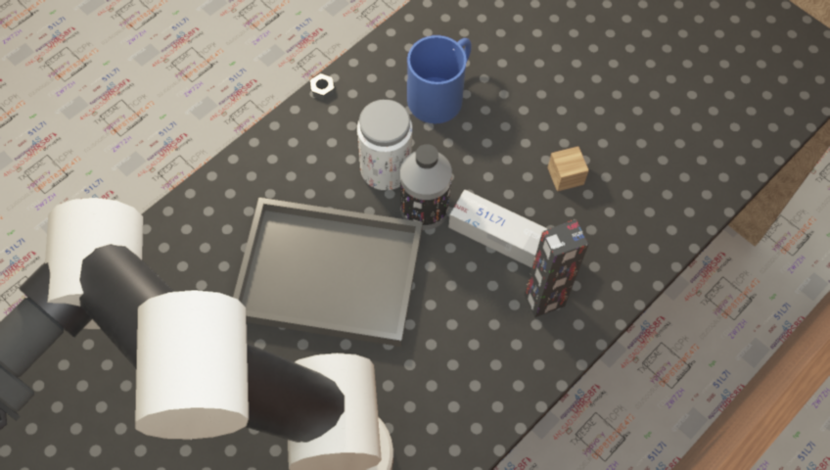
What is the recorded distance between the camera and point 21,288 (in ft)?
3.447

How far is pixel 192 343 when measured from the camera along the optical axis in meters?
0.896

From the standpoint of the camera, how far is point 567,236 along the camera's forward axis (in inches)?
48.16

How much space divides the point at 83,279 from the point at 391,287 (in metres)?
0.488

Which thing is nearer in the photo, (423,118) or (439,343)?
(439,343)

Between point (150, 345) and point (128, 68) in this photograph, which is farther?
point (128, 68)

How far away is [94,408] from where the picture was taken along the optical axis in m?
1.329

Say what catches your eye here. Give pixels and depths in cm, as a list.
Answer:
- box (496, 227): 140.5 cm

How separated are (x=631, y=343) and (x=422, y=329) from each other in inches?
32.20

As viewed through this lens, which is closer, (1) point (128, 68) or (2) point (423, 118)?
(2) point (423, 118)

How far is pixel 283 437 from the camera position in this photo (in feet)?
3.444

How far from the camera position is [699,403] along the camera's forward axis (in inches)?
79.41

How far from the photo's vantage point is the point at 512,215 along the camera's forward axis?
1.413 m

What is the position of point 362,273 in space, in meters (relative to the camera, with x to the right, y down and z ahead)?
(-0.073, 0.054, 1.415)

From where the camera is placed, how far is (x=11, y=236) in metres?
2.160

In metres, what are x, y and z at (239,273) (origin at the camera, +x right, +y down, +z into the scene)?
(-0.240, 0.053, 1.388)

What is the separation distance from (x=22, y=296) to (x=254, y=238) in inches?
35.88

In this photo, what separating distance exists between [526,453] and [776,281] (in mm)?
657
